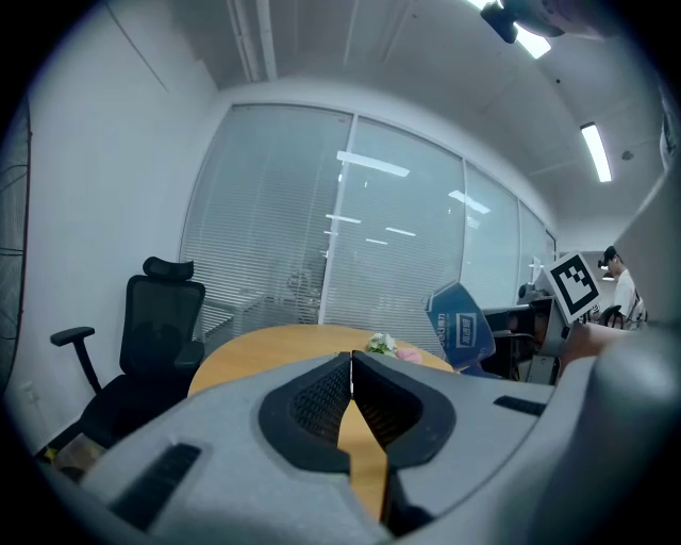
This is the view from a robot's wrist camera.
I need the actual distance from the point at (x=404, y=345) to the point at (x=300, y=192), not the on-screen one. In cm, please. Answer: about 110.9 cm
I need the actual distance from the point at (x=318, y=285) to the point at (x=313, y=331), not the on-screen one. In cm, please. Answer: about 29.0 cm
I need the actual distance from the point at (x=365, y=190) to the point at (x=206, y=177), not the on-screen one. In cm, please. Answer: about 112.8 cm
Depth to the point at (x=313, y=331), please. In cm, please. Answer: about 84.2 cm
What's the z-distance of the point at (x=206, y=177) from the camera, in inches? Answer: about 32.3 in
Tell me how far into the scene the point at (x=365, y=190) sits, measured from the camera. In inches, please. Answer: about 39.7 in
